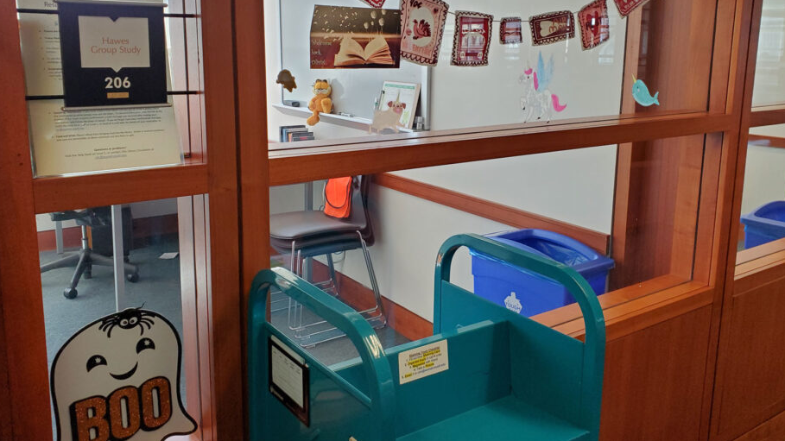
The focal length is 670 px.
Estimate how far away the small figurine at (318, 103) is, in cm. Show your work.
Edge pixels: (318, 79), (313, 126)
Actual span ~ 10.1 cm
Span in the image = sqrt((318 - 313)**2 + (126 - 79)**2) = 47 px
Depth = focal length * actual span / span in the image = 670 * 10.1 / 47 = 144.0 cm
